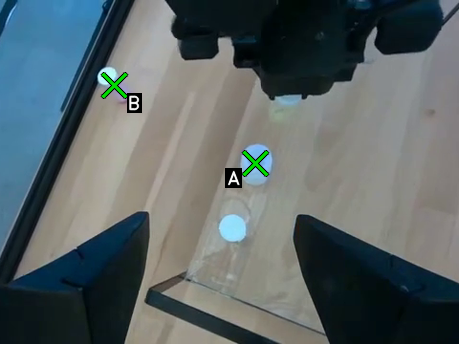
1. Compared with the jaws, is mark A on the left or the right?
Right.
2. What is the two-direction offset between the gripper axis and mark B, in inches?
4.9 inches to the left, 1.0 inches up.
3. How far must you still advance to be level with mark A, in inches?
Roughly 8.1 inches.
